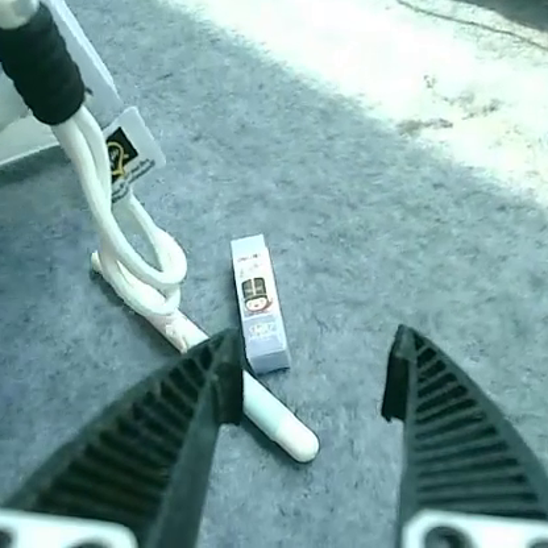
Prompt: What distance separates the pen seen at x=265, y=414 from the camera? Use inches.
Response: 9.0

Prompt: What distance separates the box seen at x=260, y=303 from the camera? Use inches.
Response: 10.1

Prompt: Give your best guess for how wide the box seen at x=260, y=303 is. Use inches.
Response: 0.7

